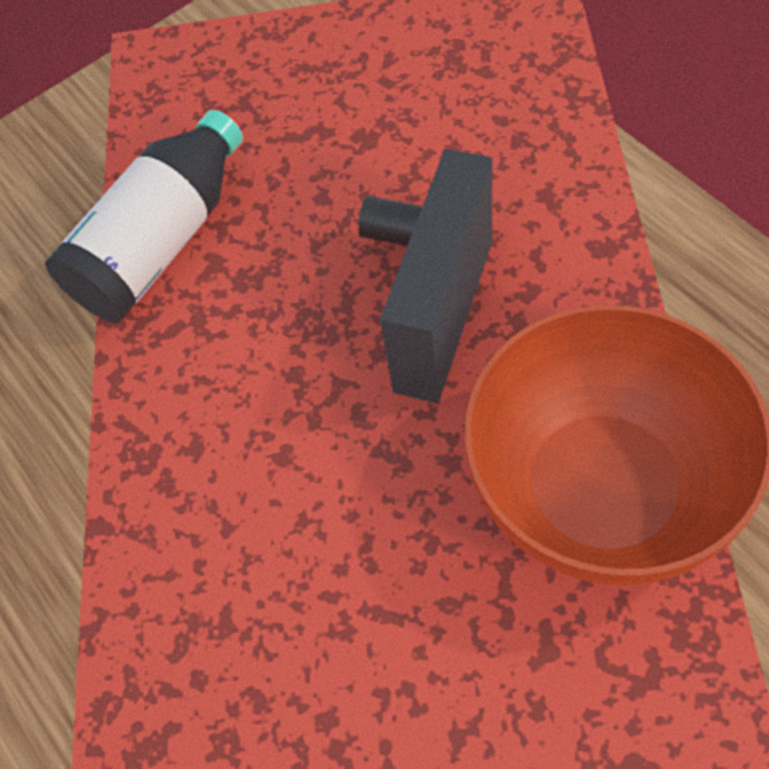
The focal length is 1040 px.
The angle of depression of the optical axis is 60 degrees.
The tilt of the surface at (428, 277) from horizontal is 0 degrees.
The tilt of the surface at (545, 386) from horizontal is 52 degrees.
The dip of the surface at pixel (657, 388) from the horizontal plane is 50 degrees.
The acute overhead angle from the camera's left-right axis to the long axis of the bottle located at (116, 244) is 58 degrees.
